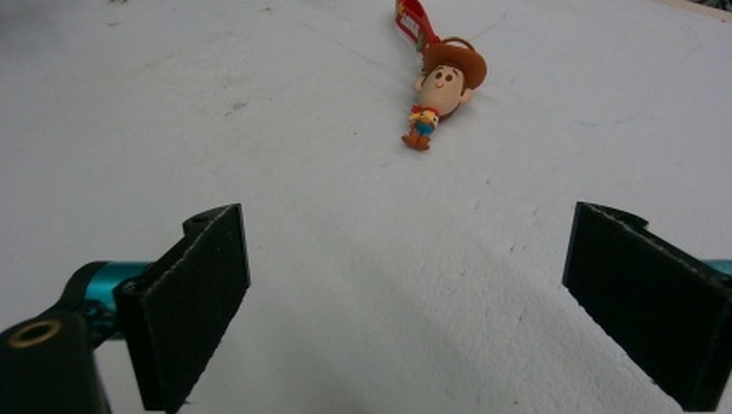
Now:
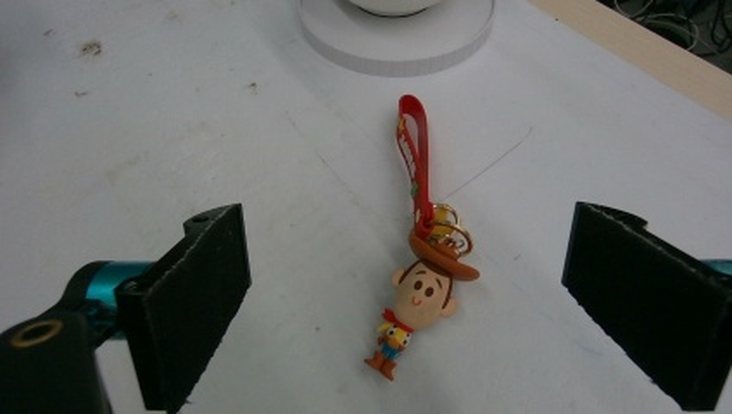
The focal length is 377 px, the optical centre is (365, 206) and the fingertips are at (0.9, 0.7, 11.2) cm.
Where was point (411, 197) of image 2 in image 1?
[418, 52]
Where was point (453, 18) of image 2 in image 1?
out of view
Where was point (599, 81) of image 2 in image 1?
out of view
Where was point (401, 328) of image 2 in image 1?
[429, 110]
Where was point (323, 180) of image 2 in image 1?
[340, 53]
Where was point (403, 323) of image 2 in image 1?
[430, 106]
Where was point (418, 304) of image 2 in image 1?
[441, 87]
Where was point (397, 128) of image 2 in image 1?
[397, 16]
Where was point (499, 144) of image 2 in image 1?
[482, 23]
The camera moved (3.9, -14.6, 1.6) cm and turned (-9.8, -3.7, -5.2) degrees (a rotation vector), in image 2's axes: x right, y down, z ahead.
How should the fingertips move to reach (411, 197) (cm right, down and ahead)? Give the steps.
Same point in image 1: (418, 52)
Lens distortion: small
With the camera's turn undone = (418, 52) rotated by (9.8, 3.7, 5.2) degrees = (468, -25)
Disparity in y = -25 - 197 = -222 px
Pixels from centre = -25 - 206 = -231 px
Depth = (focal length * move down - pixels from centre * move ahead) / disparity = (377 * (-14.6) - (-231) * 1.6) / (-222) = (-5504.2 - (-369.6)) / (-222) = -5134.6 / (-222) = 23.1 cm
Right of the camera = (x - centre x) * depth / focal length = (411 - 365) * 23.1 / 377 = 2.8 cm
Down from the camera = (y - centre y) * depth / focal length = (197 - 206) * 23.1 / 377 = -0.6 cm
From the fingertips = (right, down, depth) - fingertips = (2.8, -0.6, 23.1) - (0.9, 0.7, 11.2) = (1.9, -1.3, 11.9) cm
Would the fingertips close on that exact spot? no
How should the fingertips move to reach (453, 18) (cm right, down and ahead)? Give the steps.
Same point in image 1: out of view, so can't triangulate
Estimated depth: about 29.6 cm
Right of the camera = (x - centre x) * depth / focal length = (453 - 365) * 29.6 / 377 = 6.9 cm
Down from the camera = (y - centre y) * depth / focal length = (18 - 206) * 29.6 / 377 = -14.8 cm
From the fingertips = (right, down, depth) - fingertips = (6.9, -14.8, 29.6) - (0.9, 0.7, 11.2) = (6.0, -15.5, 18.4) cm
Would the fingertips close on that exact spot? no
